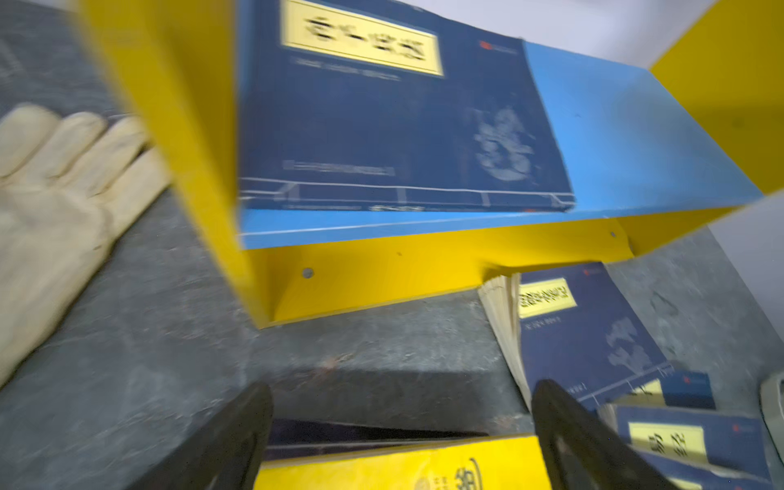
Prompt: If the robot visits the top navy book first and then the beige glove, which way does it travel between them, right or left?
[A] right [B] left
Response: [B] left

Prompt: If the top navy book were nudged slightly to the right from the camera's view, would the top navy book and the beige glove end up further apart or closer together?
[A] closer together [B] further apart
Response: [B] further apart

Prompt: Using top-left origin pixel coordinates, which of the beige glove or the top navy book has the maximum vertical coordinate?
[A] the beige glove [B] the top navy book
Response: [A] the beige glove

